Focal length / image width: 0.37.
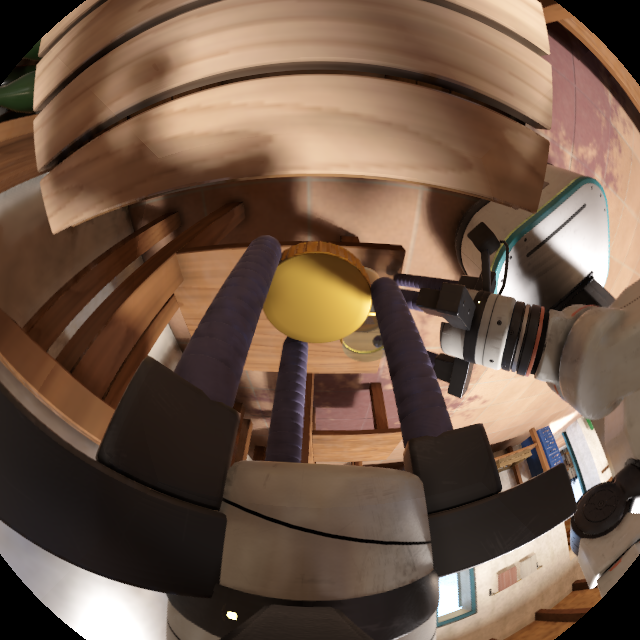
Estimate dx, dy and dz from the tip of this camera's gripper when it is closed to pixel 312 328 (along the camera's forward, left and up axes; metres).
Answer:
(0.003, 0.002, -0.021)

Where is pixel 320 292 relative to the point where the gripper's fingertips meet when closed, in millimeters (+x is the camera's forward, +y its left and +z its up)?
(-13, -3, -2)

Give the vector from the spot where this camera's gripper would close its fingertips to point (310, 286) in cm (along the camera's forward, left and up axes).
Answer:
(-1.6, 0.3, 0.1)

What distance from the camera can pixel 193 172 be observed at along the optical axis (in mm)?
115

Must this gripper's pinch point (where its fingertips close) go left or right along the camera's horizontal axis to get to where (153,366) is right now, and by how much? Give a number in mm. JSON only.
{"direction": "left", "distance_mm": 29}

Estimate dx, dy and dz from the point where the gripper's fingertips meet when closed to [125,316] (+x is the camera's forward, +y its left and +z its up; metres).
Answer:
(0.063, 0.213, -0.012)

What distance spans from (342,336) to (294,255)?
6.0 centimetres

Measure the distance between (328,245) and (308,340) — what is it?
0.061m

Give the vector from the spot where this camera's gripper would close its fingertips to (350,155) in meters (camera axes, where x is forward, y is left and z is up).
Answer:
(-0.028, -0.020, 0.077)

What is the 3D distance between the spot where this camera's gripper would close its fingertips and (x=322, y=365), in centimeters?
32.2

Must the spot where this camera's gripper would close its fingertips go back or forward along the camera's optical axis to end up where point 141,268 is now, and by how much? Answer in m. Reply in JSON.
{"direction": "forward", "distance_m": 0.126}

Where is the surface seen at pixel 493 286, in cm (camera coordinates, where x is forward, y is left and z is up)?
(21.4, -19.2, 3.7)

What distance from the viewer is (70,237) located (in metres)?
0.339

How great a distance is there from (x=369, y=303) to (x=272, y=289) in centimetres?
5.4

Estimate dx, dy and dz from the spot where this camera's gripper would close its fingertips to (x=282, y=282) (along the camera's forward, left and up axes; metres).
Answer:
(-0.017, 0.017, 0.003)

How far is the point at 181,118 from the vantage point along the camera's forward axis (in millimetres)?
91

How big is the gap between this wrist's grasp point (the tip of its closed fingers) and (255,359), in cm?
33.6

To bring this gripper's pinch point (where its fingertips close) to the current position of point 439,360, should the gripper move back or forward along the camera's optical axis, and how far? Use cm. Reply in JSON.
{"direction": "forward", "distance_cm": 9.0}

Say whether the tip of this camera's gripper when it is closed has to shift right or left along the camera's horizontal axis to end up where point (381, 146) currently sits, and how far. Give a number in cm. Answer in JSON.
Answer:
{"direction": "right", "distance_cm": 3.7}

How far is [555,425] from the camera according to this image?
6.602 ft
